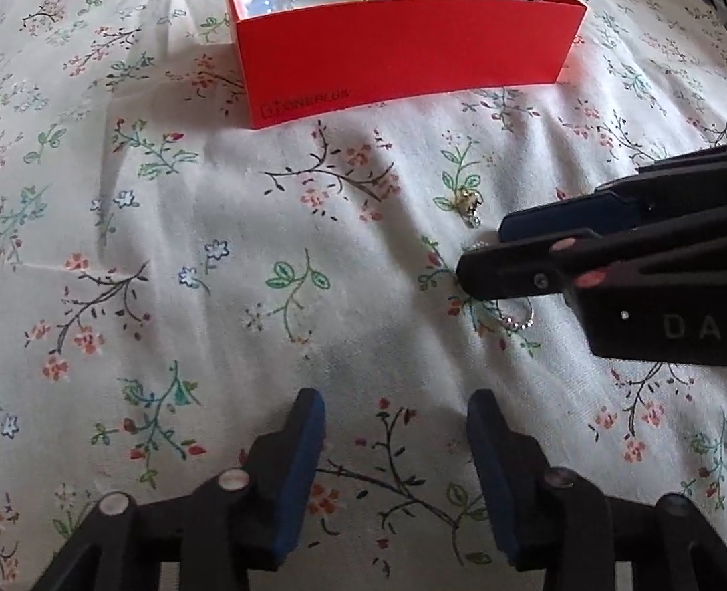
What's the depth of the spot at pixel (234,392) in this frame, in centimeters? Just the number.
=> 12.3
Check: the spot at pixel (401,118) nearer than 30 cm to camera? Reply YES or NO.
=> YES
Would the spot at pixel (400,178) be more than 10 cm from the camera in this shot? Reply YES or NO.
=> YES
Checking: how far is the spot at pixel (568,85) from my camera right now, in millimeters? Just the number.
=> 200
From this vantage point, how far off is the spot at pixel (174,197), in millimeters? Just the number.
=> 151
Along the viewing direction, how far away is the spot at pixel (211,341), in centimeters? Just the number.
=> 13.0
